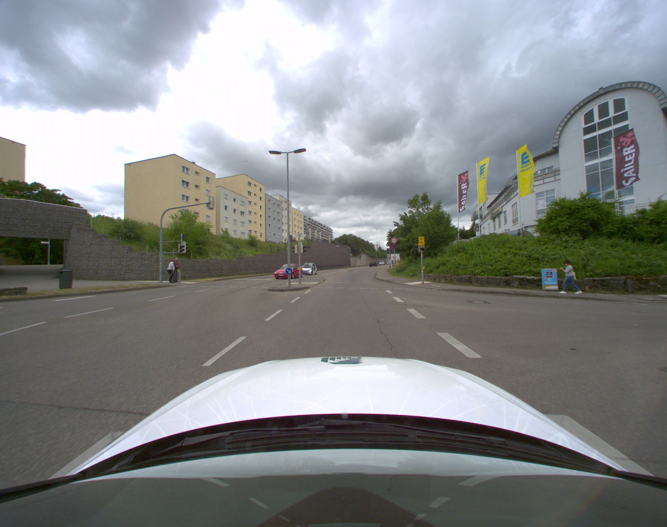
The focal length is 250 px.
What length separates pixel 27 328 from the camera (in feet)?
19.7

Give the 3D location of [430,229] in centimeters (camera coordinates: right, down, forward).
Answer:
(807, -276, 2170)

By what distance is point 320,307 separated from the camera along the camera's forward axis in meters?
8.65

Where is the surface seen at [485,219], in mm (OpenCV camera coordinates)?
(32160, -9275, 54495)

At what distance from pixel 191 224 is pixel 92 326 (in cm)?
2306

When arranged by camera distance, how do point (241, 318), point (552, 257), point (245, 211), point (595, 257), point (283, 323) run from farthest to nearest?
1. point (245, 211)
2. point (552, 257)
3. point (595, 257)
4. point (241, 318)
5. point (283, 323)

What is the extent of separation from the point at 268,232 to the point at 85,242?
5942cm

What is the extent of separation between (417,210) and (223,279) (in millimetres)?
22640

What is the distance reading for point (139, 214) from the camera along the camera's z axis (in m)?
45.3

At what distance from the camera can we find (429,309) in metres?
8.17

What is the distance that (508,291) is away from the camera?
41.1 feet

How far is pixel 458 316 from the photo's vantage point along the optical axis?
709cm

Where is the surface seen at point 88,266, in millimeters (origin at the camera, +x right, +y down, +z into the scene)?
(-19663, 373, 19636)

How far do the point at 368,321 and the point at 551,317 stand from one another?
518cm

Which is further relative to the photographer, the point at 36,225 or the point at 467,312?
the point at 36,225

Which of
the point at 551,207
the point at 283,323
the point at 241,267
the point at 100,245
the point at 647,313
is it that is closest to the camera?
the point at 283,323

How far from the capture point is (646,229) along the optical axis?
13.8 metres

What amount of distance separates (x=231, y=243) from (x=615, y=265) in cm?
3667

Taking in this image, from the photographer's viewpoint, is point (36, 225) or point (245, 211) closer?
point (36, 225)

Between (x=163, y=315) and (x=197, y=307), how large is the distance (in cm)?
128

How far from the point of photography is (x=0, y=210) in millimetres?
19599

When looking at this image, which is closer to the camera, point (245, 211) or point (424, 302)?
point (424, 302)

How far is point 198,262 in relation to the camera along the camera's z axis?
23.8m
